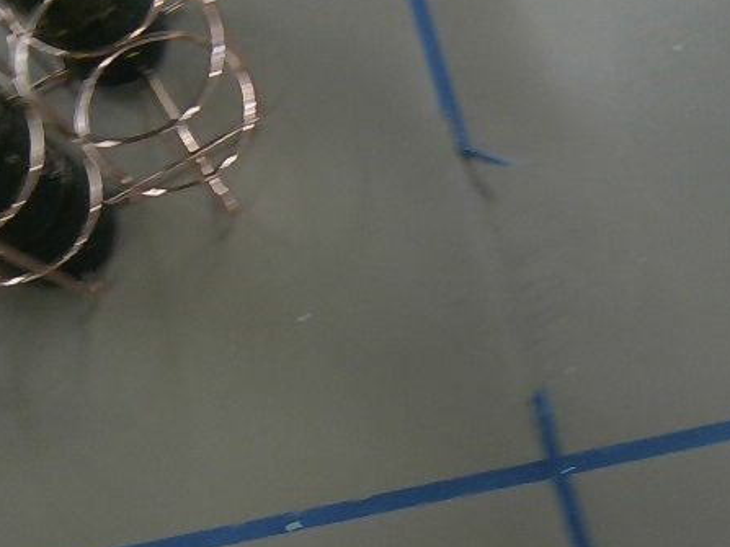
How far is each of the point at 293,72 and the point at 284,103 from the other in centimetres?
1.8

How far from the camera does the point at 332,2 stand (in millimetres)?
431

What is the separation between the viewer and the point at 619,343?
385 mm

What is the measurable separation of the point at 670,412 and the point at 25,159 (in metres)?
0.333

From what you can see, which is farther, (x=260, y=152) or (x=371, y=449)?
(x=260, y=152)

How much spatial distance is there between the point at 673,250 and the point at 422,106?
5.93 inches

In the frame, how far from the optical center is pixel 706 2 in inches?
15.87

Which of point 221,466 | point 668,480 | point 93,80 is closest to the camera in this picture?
point 668,480

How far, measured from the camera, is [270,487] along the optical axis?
0.398 m

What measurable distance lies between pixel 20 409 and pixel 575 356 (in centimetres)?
30.5

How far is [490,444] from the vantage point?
38.7 centimetres

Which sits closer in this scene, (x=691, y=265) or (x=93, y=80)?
(x=691, y=265)

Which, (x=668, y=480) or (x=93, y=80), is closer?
(x=668, y=480)

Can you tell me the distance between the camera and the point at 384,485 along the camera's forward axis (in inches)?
15.38

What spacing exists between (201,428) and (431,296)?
0.470 feet

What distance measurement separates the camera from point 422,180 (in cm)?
41.0

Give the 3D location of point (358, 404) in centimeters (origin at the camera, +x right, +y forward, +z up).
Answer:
(-0.3, 39.8, -6.9)

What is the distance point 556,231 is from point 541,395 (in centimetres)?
8.6

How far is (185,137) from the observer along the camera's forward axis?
430 mm

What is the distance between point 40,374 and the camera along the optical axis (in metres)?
0.423

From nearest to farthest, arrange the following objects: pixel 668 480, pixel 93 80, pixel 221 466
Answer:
pixel 668 480, pixel 221 466, pixel 93 80

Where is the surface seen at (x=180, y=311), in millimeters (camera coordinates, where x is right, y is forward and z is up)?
(-102, 417, -21)

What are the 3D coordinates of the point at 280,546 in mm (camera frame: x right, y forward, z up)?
(-45, 394, -143)
